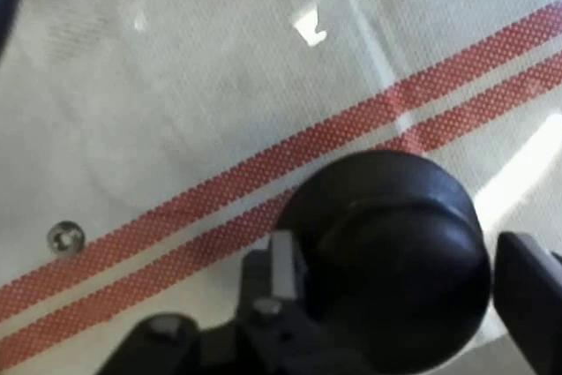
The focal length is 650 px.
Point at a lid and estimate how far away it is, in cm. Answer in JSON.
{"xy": [322, 115], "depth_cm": 19.6}
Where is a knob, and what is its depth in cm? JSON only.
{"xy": [401, 291], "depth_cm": 15.5}
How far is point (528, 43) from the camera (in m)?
0.199
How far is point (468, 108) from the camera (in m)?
0.201
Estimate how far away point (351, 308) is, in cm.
15.6
